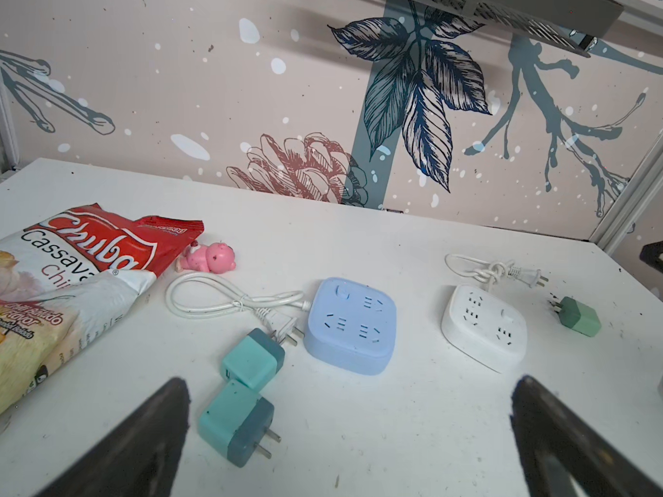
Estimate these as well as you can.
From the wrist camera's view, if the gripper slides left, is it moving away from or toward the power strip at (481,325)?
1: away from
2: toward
1

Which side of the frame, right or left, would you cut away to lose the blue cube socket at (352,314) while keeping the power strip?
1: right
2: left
2

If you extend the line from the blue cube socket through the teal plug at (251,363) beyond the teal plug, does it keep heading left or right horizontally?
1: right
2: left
2

